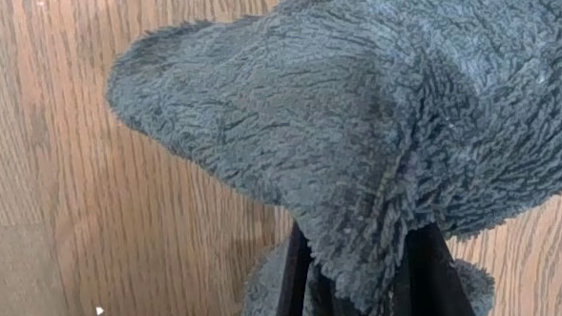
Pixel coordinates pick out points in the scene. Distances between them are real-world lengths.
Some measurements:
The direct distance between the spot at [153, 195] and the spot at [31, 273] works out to 5 inches.
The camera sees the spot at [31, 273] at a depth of 21 inches.
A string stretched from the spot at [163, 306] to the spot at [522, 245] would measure 12 inches.
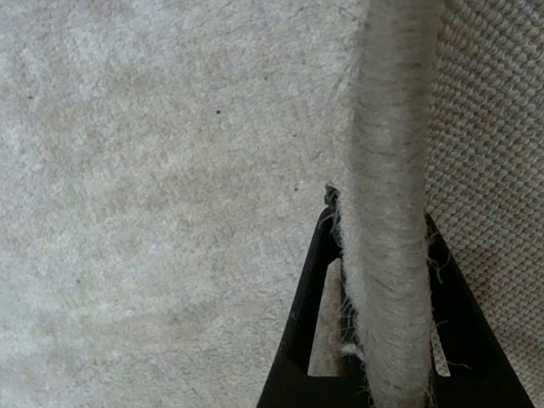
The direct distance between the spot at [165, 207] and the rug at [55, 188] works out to 3 inches.
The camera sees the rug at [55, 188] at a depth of 13 inches.
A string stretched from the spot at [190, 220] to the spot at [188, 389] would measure 6 inches.
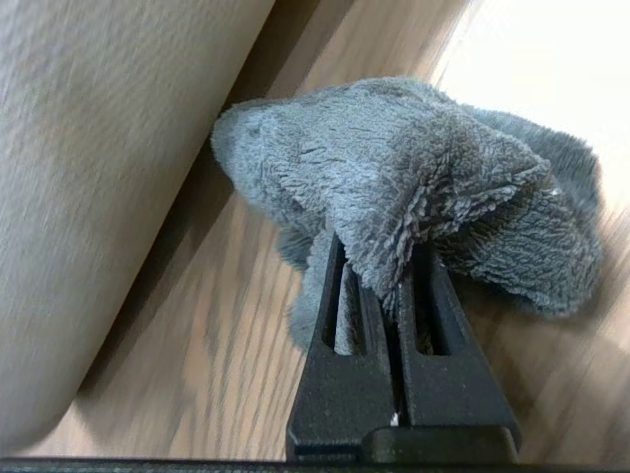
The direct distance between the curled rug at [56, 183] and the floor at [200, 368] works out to 5 inches.
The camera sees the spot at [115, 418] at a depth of 12 inches.
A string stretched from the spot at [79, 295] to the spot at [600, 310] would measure 9 inches.
